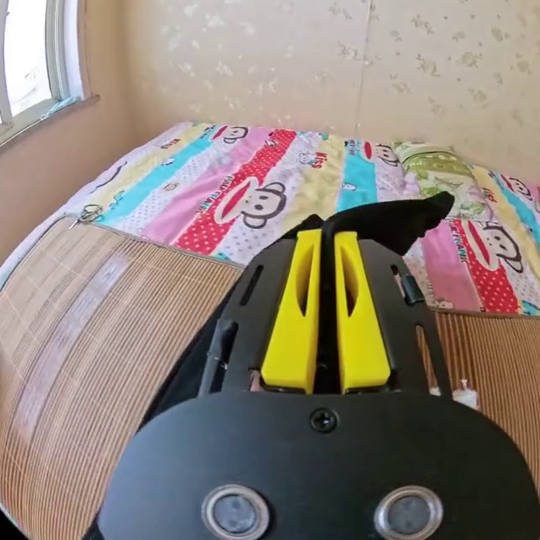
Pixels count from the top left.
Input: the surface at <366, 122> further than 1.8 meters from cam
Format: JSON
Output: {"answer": false}
